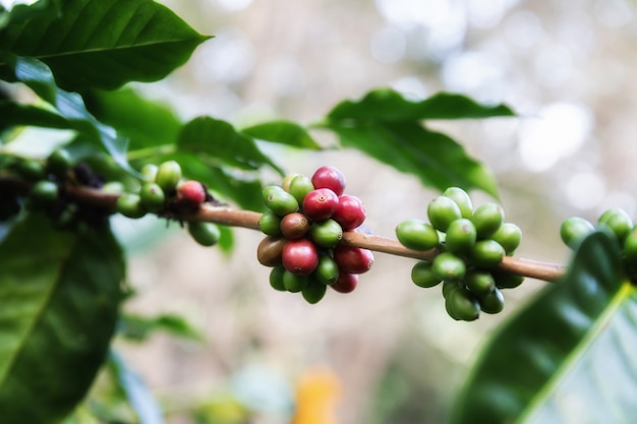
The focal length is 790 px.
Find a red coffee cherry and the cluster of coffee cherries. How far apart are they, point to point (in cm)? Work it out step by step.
Red coffee cherry: pixel (353, 258), depth: about 27.6 cm
Cluster of coffee cherries: pixel (311, 235), depth: about 27.8 cm
Gap across the image: about 1.7 cm
Depth gap = 27.8 - 27.6 = 0.2 cm
Straight-line distance = sqrt(gap across the image^2 + depth gap^2) = sqrt(1.7^2 + 0.2^2) = 1.7 cm
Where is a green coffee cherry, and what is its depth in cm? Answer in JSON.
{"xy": [416, 235], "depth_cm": 25.6}
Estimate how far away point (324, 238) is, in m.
0.272
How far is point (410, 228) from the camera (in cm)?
25.6
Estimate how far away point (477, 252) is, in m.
0.253
